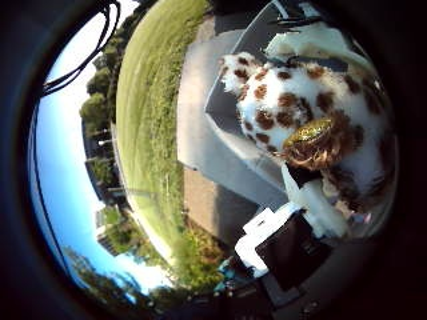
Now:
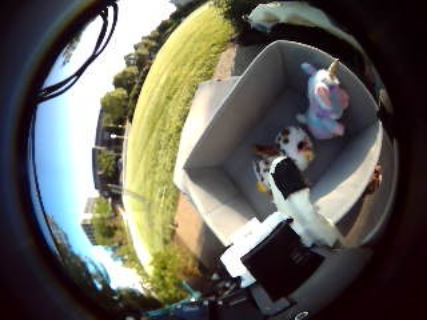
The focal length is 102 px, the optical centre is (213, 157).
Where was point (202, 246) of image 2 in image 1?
[218, 224]
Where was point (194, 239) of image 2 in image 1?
[208, 219]
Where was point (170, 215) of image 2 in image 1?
[178, 201]
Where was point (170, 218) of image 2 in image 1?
[179, 204]
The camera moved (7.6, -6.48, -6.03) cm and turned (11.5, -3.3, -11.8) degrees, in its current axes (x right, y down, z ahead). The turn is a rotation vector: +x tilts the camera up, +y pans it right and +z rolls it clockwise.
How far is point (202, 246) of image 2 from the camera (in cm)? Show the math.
Same point in image 1: (218, 224)
Lens distortion: too large to triangulate
Estimated depth ≈ 120.0 cm
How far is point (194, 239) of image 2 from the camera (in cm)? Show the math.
Same point in image 1: (208, 219)
Lens distortion: too large to triangulate
Estimated depth ≈ 131.6 cm
